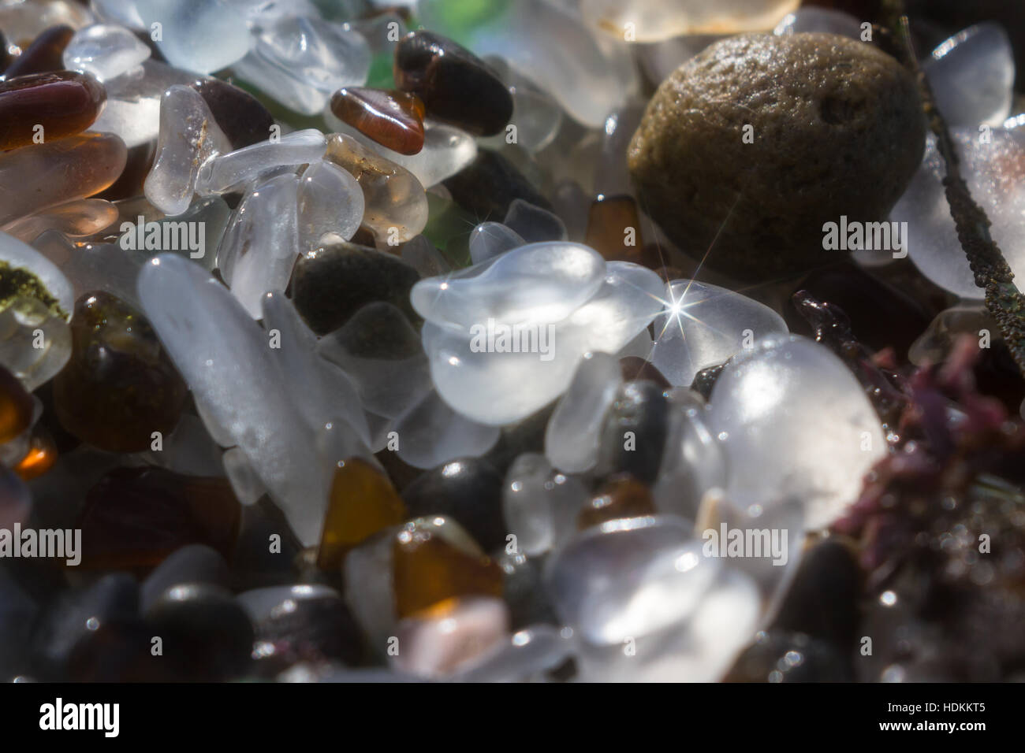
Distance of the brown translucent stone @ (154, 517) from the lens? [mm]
around 76 mm
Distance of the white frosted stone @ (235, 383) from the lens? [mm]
around 77 mm
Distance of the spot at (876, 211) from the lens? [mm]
around 93 mm
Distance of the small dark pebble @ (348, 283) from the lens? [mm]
around 82 mm
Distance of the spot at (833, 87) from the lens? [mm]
around 90 mm
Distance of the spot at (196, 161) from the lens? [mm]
around 89 mm
